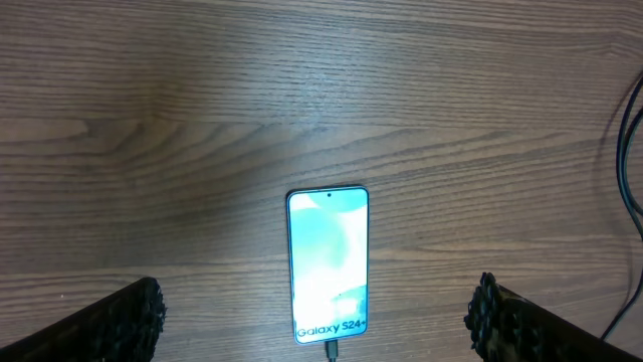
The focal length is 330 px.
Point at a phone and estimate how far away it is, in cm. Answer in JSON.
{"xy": [327, 212], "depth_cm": 29.4}
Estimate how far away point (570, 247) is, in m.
0.38
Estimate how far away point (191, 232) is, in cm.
28.1
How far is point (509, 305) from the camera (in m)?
0.08
